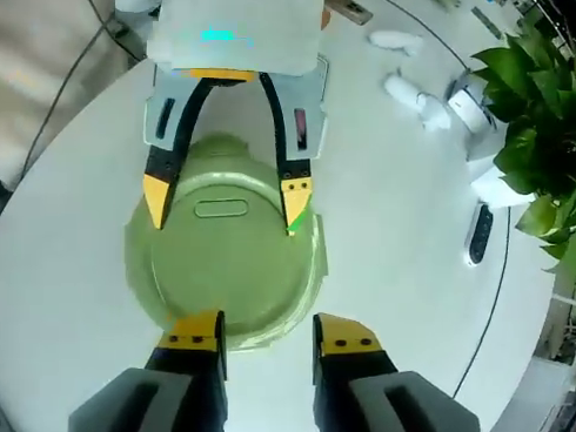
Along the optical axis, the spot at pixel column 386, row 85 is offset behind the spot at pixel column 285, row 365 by 8 centimetres.
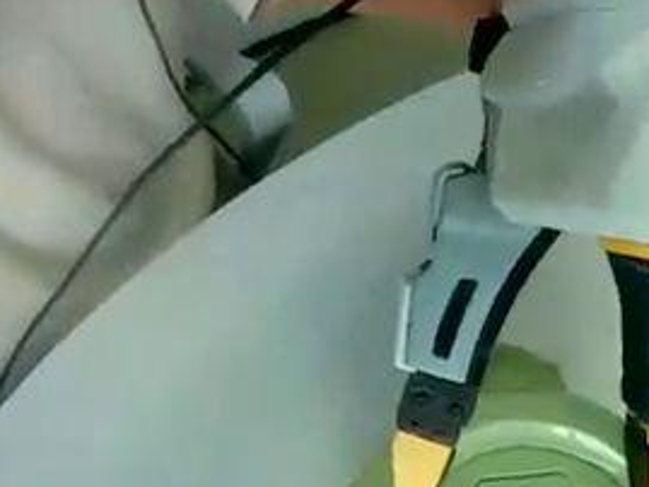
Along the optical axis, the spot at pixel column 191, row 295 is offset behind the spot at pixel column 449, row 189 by 17 centimetres.
